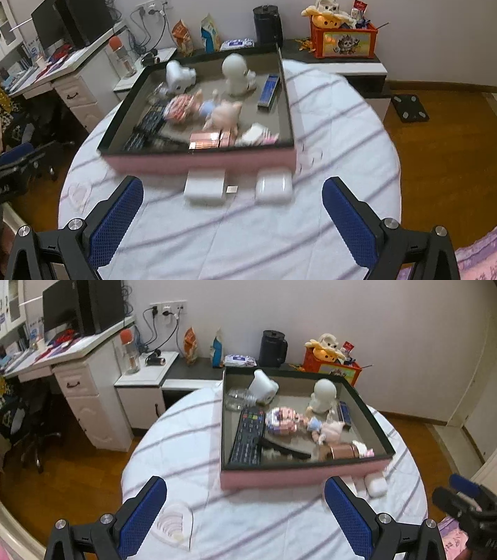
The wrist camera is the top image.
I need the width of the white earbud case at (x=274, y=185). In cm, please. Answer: The white earbud case at (x=274, y=185): about 4.1 cm.
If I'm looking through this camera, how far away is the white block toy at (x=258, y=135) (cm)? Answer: Its depth is about 26.9 cm.
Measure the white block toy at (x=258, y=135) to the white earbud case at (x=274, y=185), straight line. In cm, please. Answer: Around 6.8 cm, point to point.
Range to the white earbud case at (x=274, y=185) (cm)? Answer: It's roughly 23.1 cm from the lens.
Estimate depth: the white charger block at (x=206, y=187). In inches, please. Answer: Its depth is about 9.6 in.
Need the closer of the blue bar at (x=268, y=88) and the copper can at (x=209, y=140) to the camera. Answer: The copper can is in front.
